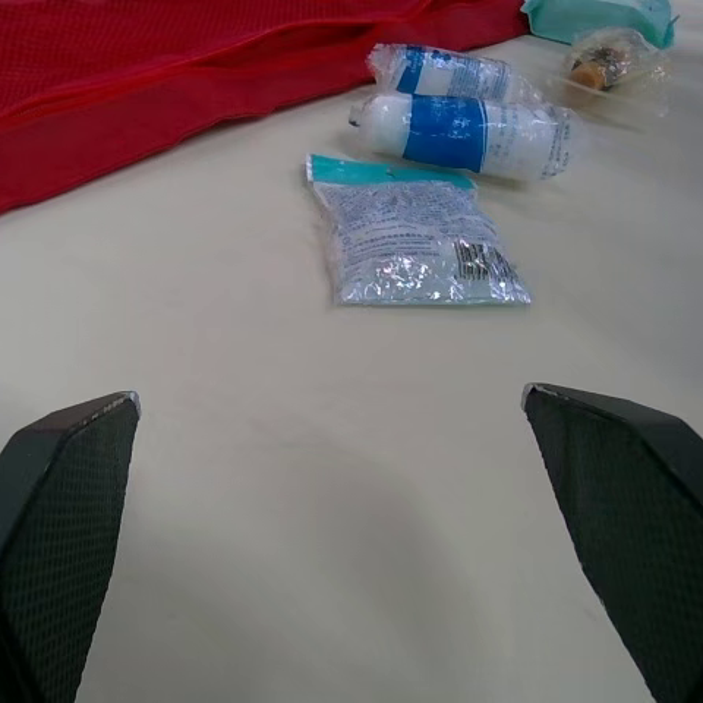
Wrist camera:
Input: In this image, is the bottle at (520,142) narrower than 6 cm?
Output: yes
Input: Q: distance between the bottle at (520,142) and the red fabric at (59,91), in centimeters?
Output: about 19.4 cm
Input: Compute the real length of the bottle at (520,142). (Unit: centimeters)
Output: about 9.4 cm
Input: Work out how far the bottle at (520,142) is from the camera's viewpoint. (Unit: centimeters)
Output: about 24.2 cm
